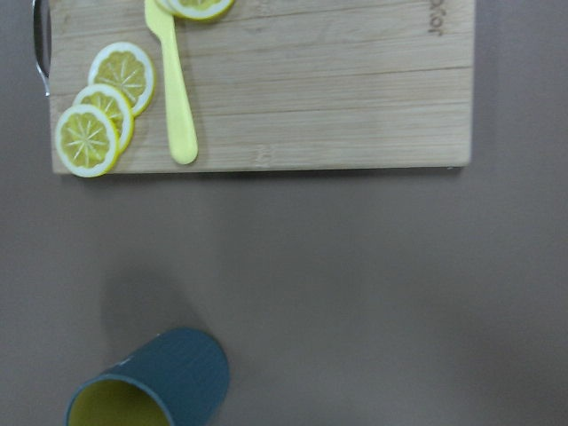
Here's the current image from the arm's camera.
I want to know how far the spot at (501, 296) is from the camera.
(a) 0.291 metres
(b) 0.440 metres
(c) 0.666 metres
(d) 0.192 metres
a
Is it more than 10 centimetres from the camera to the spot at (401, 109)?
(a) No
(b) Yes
b
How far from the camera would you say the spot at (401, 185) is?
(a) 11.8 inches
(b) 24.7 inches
a
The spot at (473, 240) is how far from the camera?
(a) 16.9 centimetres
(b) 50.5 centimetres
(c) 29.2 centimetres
c
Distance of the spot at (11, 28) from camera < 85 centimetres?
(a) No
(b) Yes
b
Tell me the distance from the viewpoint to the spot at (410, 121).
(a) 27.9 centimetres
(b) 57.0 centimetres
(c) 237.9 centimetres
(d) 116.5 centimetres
a
